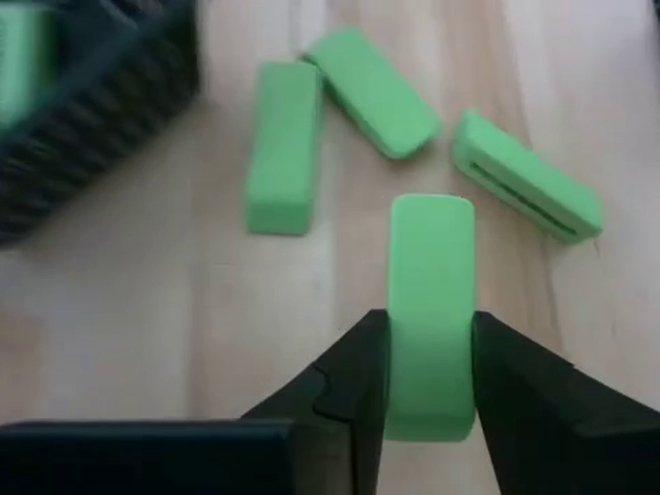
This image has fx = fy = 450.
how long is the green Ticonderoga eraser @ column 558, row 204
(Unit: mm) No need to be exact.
56
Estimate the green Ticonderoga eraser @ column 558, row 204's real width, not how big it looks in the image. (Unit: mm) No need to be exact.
19
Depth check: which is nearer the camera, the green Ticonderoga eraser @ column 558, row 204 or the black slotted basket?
black slotted basket
